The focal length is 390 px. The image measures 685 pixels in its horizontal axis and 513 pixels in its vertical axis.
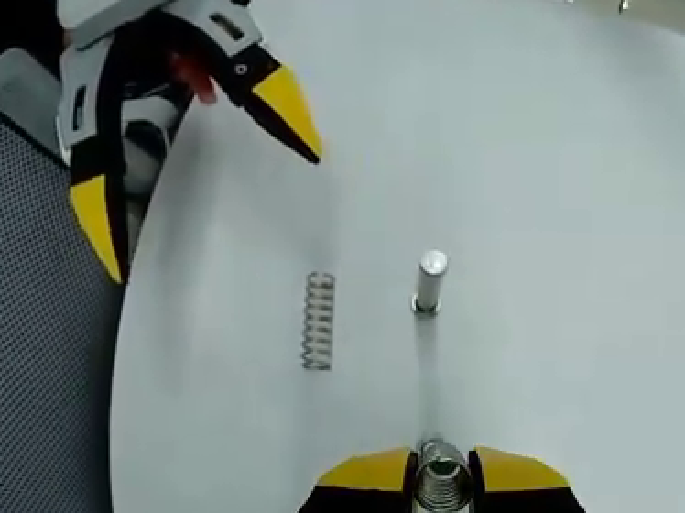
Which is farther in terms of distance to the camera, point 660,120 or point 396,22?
point 396,22

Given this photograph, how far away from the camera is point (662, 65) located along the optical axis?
0.294 meters

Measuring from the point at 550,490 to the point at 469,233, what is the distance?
0.583 feet

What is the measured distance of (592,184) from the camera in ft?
0.768

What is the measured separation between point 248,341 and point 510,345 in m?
0.149

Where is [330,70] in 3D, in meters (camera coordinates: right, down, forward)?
(-0.017, -0.164, 0.316)

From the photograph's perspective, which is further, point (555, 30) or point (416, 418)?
point (555, 30)

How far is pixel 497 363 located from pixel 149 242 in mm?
246

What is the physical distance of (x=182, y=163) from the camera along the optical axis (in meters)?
0.290

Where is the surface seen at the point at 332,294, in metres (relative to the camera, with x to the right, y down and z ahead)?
(-0.006, 0.021, 0.222)

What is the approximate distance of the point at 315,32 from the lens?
35.1 centimetres

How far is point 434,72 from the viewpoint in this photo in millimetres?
301

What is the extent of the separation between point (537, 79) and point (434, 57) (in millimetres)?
94

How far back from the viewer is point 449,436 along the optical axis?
0.178 m

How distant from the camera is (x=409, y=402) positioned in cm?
18.9

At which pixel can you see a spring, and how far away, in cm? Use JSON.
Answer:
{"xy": [444, 479], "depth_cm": 10.0}

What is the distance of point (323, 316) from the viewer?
0.708ft

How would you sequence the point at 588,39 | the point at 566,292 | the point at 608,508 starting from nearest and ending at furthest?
1. the point at 608,508
2. the point at 566,292
3. the point at 588,39
